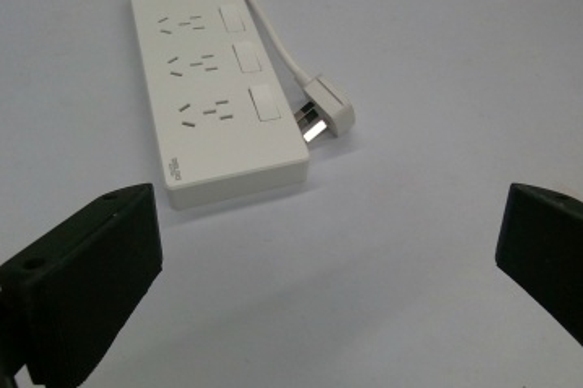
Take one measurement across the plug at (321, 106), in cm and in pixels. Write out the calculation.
Physical size ≈ 3.9 cm
Opposite edges: (310, 80), (333, 134)
Size in the image = √((333 - 310)² + (134 - 80)²) = 59 px
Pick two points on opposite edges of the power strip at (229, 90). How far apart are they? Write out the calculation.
Physical size ≈ 8.3 cm
Opposite edges: (152, 105), (278, 81)
Size in the image = √((278 - 152)² + (105 - 81)²) = 128 px
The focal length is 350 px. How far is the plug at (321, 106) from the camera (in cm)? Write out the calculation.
Depth = focal length × physical size / size in the image = 350 × 3.9 / 59 = 23.1 cm
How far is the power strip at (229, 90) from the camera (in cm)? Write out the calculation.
Depth = focal length × physical size / size in the image = 350 × 8.3 / 128 = 22.7 cm
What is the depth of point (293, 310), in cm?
18.9
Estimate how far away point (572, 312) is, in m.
0.072
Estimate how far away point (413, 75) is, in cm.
29.9
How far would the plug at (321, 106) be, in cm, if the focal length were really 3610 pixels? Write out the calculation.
Depth = focal length × physical size / size in the image = 3610 × 3.9 / 59 = 238.6 cm
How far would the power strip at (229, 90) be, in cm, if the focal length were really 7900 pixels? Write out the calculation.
Depth = focal length × physical size / size in the image = 7900 × 8.3 / 128 = 512.3 cm
